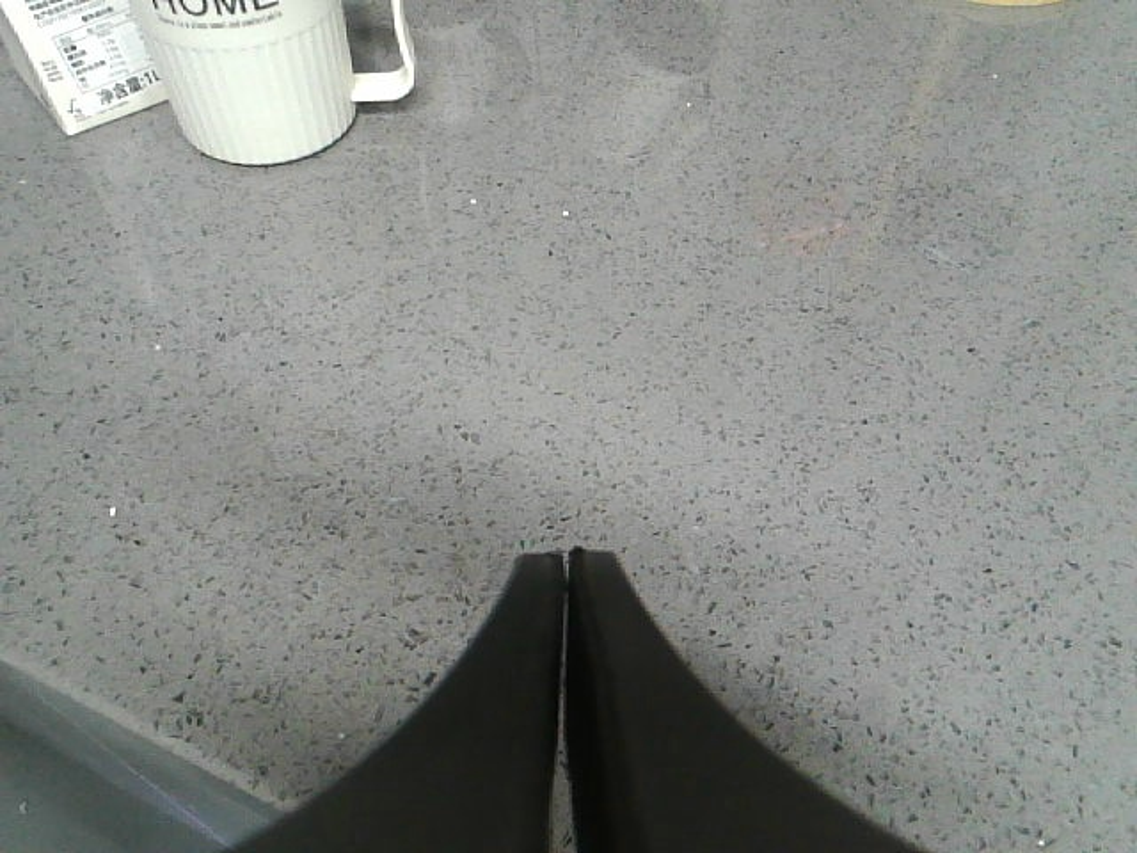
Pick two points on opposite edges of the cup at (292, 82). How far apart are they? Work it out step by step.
True size ≈ 9.9 cm
Opposite edges: (166, 82), (413, 82)
Apparent size = 413 - 166 = 247 px
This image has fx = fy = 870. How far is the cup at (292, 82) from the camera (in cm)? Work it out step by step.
Distance = focal length · true size / apparent size = 870 · 9.9 / 247 = 34.9 cm
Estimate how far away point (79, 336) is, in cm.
31.3
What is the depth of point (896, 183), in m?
0.38
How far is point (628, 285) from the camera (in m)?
0.34
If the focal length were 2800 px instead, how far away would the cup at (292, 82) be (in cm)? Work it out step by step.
Distance = focal length · true size / apparent size = 2800 · 9.9 / 247 = 112.2 cm
